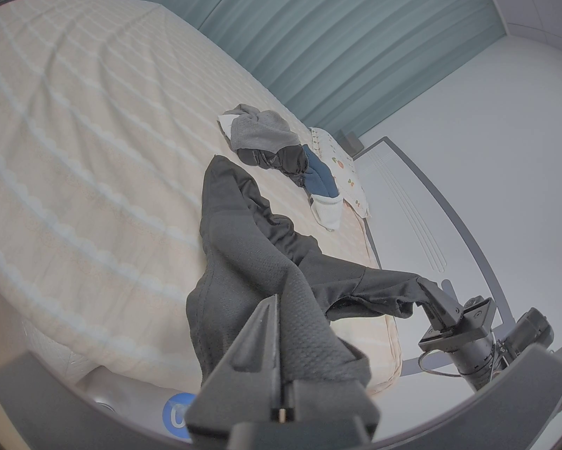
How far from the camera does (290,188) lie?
22.10 inches

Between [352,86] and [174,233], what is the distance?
68.04 inches

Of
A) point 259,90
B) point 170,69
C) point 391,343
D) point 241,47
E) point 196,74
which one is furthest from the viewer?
point 241,47

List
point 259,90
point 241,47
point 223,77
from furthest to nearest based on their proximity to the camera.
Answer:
point 241,47 → point 259,90 → point 223,77

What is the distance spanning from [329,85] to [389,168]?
34.31 inches

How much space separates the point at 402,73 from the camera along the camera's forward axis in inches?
41.92

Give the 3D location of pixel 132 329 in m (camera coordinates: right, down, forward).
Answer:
(-0.155, 0.114, 0.145)

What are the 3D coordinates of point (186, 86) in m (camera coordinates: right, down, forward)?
(-0.270, -0.386, 0.391)

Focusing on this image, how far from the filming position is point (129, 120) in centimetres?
22.9

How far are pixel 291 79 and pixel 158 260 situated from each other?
161.6 centimetres

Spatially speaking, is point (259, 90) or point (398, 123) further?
point (398, 123)

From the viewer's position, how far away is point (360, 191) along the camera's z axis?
0.956m

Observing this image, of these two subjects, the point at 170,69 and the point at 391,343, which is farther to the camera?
the point at 391,343

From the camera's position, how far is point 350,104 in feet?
4.461

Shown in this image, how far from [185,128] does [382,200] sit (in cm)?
104.7

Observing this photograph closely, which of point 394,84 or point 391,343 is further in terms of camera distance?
point 394,84

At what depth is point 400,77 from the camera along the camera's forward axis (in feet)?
3.597

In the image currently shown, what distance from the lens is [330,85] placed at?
48.63 inches

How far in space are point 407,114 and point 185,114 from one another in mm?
1695

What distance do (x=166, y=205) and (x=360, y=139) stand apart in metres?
1.804

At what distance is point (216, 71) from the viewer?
23.33 inches

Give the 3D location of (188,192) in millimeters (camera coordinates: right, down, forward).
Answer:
(-154, -52, 279)

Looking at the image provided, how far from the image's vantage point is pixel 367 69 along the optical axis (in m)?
1.096
